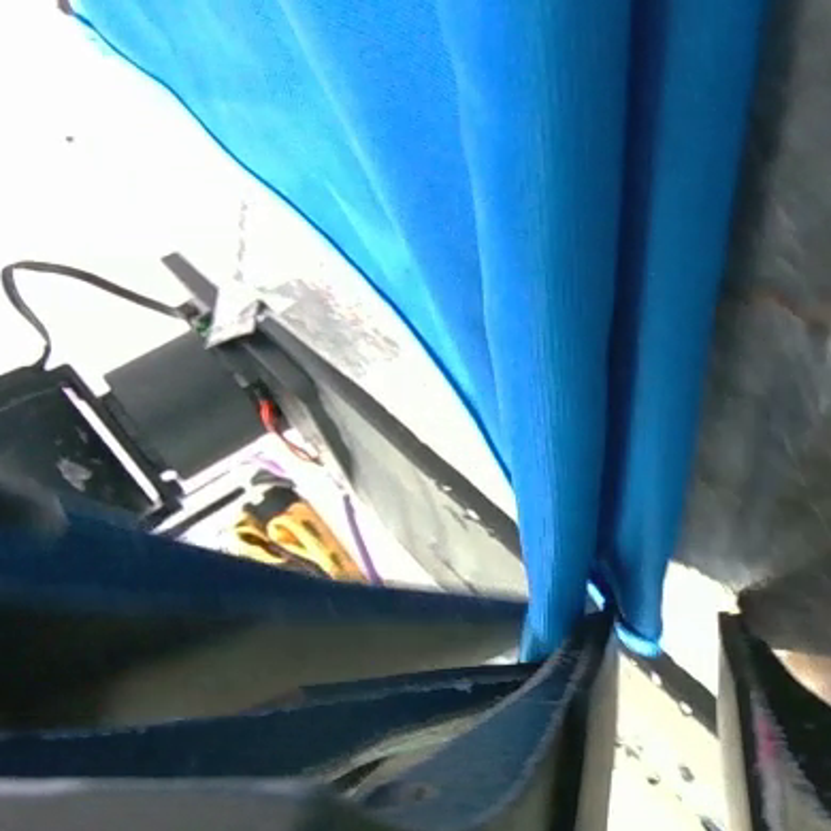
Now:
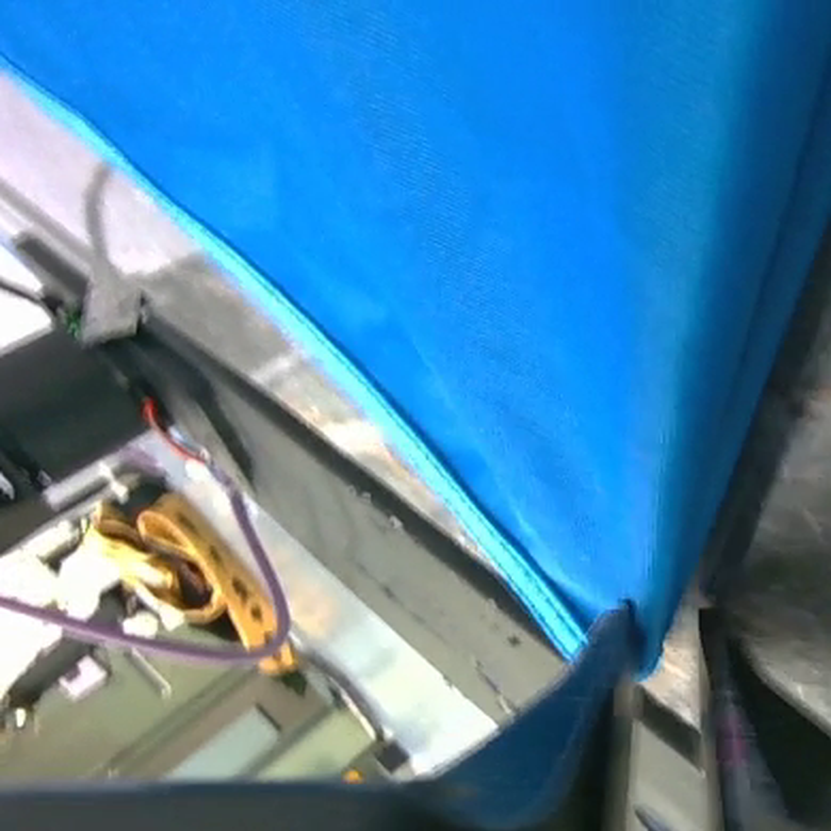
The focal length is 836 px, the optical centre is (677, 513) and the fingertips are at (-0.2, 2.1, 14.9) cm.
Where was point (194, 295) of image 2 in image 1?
[295, 293]
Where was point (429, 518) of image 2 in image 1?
[500, 508]
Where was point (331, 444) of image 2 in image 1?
[414, 435]
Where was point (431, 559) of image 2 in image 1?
[503, 550]
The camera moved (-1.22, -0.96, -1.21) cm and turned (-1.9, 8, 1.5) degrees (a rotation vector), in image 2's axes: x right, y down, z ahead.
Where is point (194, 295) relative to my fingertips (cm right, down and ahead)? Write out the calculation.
Same point in image 1: (295, 293)
Lens distortion: small
Without the rotation = (295, 293) rotated by (1.9, -8, -1.5) degrees = (132, 257)
Shift in x = 132 - 194 = -62 px
Pixels from centre = 132 - 677 = -545 px
Depth = (focal length * move right - pixels from centre * move ahead) / shift = (836 * (-1.22) - (-545) * (-1.21)) / (-62) = (-1019.92 - 659.45) / (-62) = -1679.37 / (-62) = 27.1 cm
Right of the camera: about -15.9 cm
Down from the camera: about -7.2 cm
From the fingertips = (right, down, depth) - fingertips = (-15.9, -7.2, 27.1) - (-0.2, 2.1, 14.9) = (-15.7, -9.3, 12.2) cm
Would closing now pinch that exact spot? no
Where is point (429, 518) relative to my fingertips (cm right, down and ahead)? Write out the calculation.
Same point in image 1: (500, 508)
Lens distortion: small
Without the rotation = (500, 508) rotated by (1.9, -8, -1.5) degrees = (373, 486)
Shift in x = 373 - 429 = -56 px
Pixels from centre = 373 - 677 = -304 px
Depth = (focal length * move right - pixels from centre * move ahead) / shift = (836 * (-1.22) - (-304) * (-1.21)) / (-56) = (-1019.92 - 367.84) / (-56) = -1387.76 / (-56) = 24.8 cm
Right of the camera = (x - centre x) * depth / focal length = (429 - 677) * 24.8 / 836 = -7.4 cm
Down from the camera = (y - centre y) * depth / focal length = (518 - 513) * 24.8 / 836 = 0.1 cm
From the fingertips = (right, down, depth) - fingertips = (-7.4, 0.1, 24.8) - (-0.2, 2.1, 14.9) = (-7.2, -2.0, 9.9) cm
Would closing now pinch that exact spot? no
